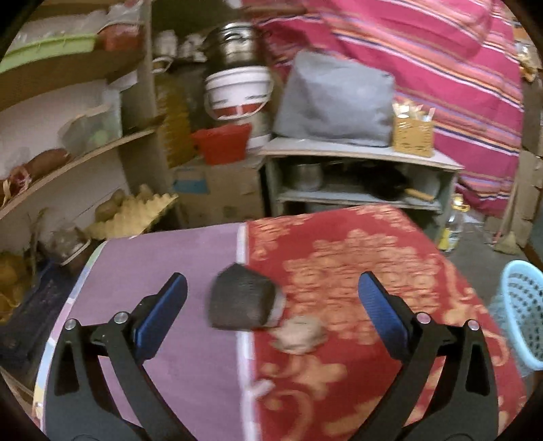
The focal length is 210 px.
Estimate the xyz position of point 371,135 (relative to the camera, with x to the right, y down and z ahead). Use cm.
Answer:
(36.7, -29.6, 66.7)

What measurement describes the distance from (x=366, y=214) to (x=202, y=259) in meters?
0.330

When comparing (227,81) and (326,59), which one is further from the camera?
(227,81)

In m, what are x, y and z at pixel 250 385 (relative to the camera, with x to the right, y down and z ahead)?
(-0.021, 0.173, 0.160)

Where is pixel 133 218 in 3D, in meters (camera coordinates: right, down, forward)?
(-0.458, 0.010, 0.590)

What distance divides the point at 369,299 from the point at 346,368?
0.139m

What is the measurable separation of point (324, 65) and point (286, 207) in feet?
1.994

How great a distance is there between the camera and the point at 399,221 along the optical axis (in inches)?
14.60

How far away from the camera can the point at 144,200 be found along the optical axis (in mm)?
692

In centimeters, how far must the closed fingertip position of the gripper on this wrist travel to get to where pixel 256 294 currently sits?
8.8

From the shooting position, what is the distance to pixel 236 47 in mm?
653

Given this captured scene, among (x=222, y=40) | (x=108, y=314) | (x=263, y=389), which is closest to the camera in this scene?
(x=263, y=389)

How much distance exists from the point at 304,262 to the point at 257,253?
0.250 ft

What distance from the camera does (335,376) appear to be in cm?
16.0

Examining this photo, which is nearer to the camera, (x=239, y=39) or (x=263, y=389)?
(x=263, y=389)

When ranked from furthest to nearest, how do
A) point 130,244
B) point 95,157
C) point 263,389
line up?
point 95,157 > point 130,244 > point 263,389

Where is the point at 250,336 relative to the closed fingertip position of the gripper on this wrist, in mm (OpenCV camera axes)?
(-24, 105, 84)

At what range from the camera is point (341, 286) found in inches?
10.45

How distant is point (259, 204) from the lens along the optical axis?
0.660 m

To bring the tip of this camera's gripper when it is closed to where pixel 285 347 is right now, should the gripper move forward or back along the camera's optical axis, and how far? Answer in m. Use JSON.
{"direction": "forward", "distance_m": 0.047}

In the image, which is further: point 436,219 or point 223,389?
point 436,219

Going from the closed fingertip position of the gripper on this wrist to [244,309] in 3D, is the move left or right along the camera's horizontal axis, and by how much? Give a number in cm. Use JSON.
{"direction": "left", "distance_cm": 2.8}

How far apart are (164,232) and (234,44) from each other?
788 mm

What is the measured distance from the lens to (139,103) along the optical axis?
0.555m

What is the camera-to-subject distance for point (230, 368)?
178 millimetres

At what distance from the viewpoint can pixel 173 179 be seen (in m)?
0.726

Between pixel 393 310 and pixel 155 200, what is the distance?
79.8cm
